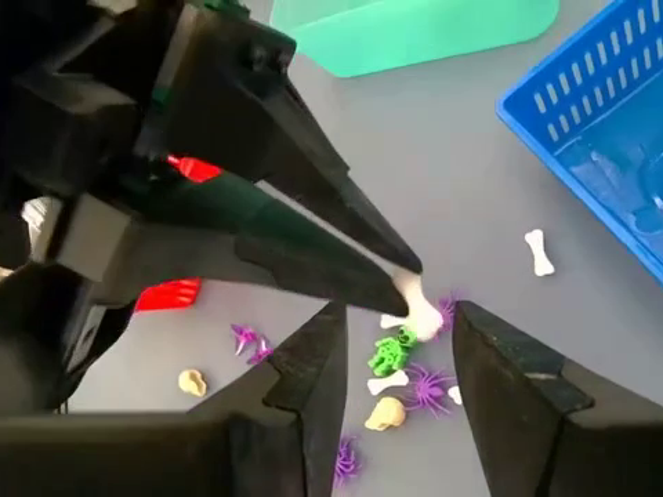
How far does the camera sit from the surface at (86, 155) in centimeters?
9.7 cm

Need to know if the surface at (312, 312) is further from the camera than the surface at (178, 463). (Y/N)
Y

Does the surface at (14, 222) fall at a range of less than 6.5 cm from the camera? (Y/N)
N

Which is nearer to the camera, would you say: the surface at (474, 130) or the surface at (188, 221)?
The surface at (188, 221)

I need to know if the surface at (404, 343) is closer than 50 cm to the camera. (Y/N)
Y

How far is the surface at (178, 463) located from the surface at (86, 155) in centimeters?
8.1 cm

